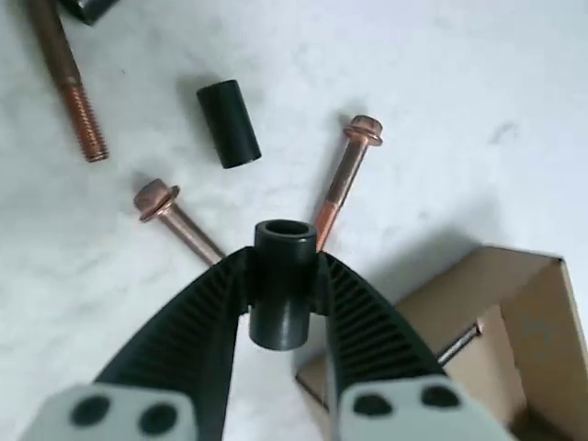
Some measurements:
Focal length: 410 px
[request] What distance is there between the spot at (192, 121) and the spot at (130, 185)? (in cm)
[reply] 3.7 centimetres
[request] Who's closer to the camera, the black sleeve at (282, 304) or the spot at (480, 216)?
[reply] the black sleeve at (282, 304)
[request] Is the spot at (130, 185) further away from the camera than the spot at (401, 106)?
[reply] no
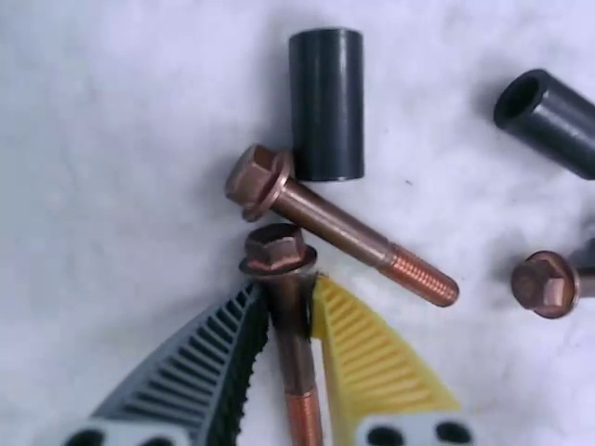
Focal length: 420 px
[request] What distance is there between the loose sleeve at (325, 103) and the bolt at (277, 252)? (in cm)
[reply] 3.9 centimetres
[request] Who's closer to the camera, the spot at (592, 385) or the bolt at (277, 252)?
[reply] the bolt at (277, 252)
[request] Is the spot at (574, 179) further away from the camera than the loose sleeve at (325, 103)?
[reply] yes
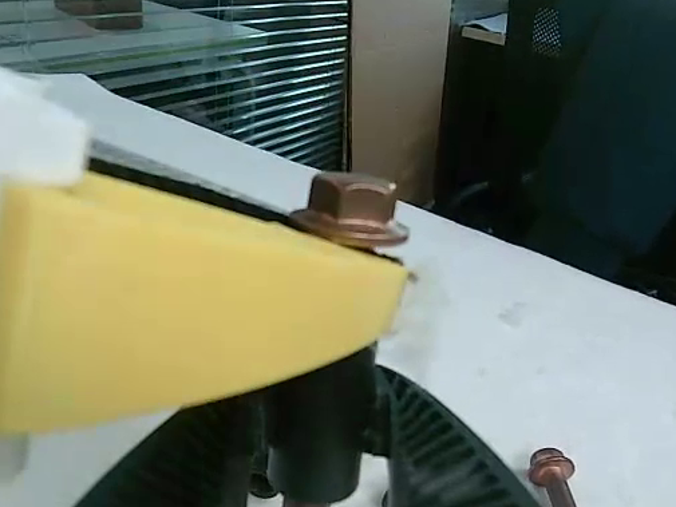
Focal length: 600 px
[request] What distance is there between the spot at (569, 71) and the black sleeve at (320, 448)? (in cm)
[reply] 46.1 centimetres
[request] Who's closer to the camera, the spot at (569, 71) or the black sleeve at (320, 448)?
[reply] the black sleeve at (320, 448)
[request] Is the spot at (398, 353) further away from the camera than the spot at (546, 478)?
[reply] yes
